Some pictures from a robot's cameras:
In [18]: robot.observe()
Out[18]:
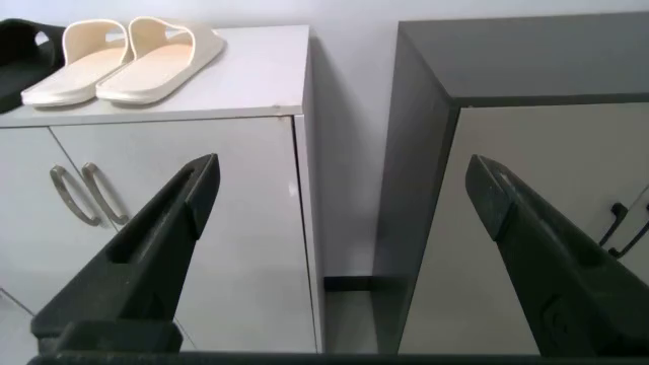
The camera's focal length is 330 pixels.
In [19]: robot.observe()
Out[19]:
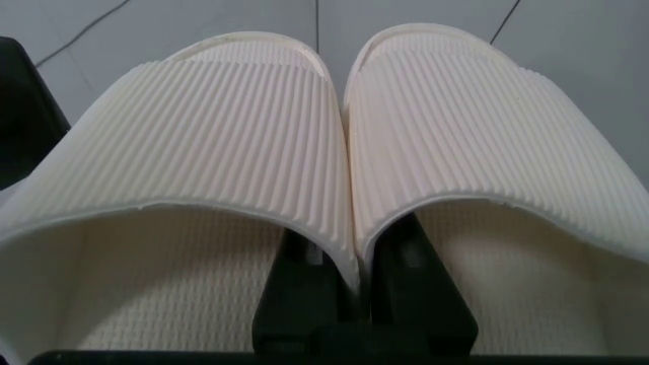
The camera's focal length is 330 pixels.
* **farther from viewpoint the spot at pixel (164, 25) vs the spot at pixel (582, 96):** spot at pixel (164, 25)
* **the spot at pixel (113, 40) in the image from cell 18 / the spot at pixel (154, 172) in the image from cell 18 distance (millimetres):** 219
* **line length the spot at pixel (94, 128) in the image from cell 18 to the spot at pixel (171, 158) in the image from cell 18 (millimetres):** 82
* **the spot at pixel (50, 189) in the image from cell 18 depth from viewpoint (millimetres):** 402
